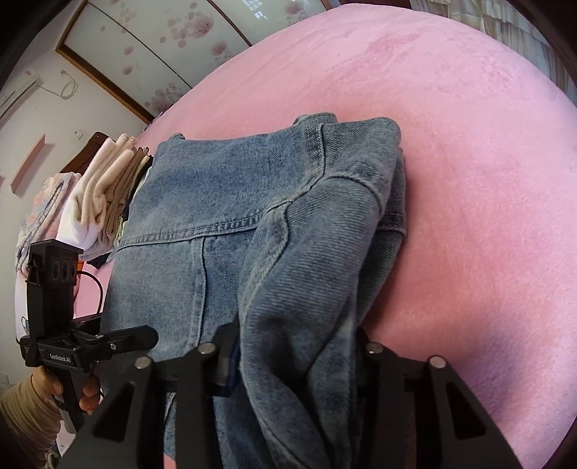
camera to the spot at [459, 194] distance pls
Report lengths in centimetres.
Maybe 9.4 centimetres.

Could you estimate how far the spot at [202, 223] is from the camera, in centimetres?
The spot at [202, 223] sits about 15.3 centimetres away.

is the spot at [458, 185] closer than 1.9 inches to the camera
nope

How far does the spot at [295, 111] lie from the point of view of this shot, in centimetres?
21.6 centimetres.

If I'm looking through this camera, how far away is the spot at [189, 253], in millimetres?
Looks like 148 millimetres.

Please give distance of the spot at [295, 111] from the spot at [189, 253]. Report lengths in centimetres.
Somewhere around 18.9 centimetres.

